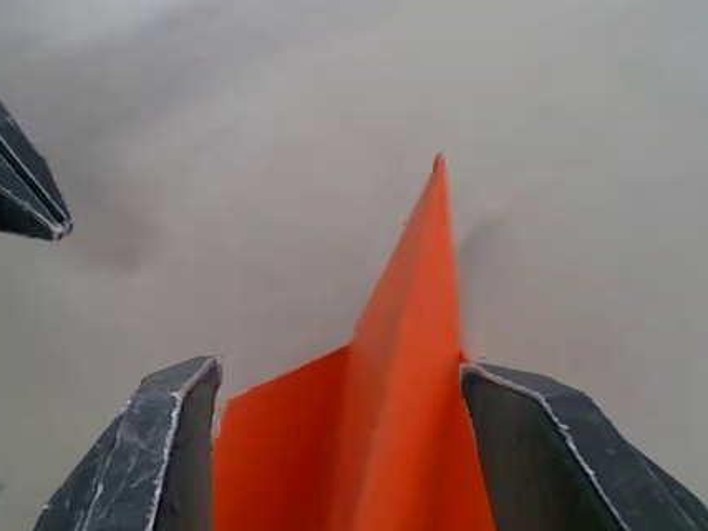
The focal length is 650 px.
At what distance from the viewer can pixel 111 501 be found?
0.203ft

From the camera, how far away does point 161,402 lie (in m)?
0.074

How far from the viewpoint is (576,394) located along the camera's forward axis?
82mm

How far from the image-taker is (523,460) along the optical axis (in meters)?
0.081

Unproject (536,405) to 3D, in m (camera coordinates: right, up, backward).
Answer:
(0.022, -0.017, -0.080)

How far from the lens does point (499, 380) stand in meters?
0.091

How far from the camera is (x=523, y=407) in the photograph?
0.083m

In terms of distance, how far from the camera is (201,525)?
0.077 meters

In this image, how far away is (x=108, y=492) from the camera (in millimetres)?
63

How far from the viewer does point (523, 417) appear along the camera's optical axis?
0.270 feet
